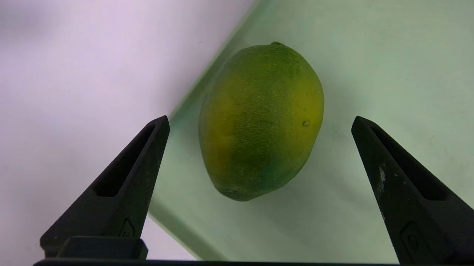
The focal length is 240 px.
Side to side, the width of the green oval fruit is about 6cm.
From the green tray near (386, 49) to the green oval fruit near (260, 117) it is 11cm.
